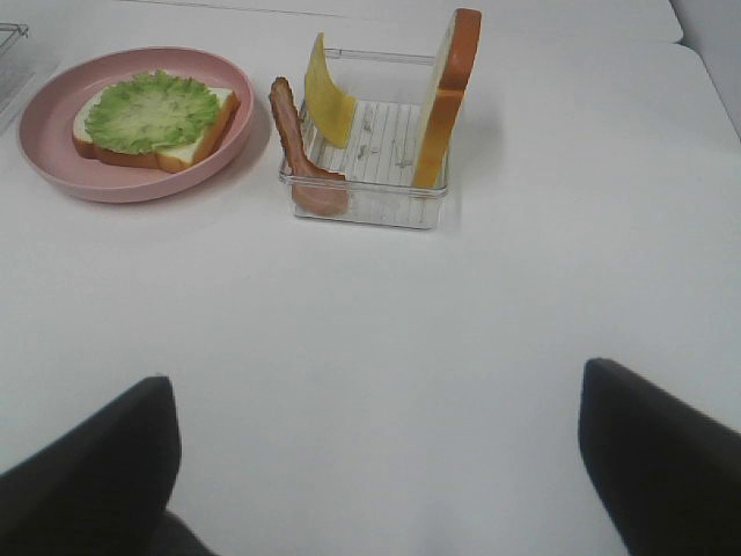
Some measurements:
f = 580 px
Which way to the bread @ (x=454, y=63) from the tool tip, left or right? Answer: right
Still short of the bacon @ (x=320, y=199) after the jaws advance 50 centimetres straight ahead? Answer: No
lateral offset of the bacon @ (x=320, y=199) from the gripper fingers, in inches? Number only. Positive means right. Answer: -1.3
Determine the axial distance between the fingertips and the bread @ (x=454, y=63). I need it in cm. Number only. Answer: 33.4
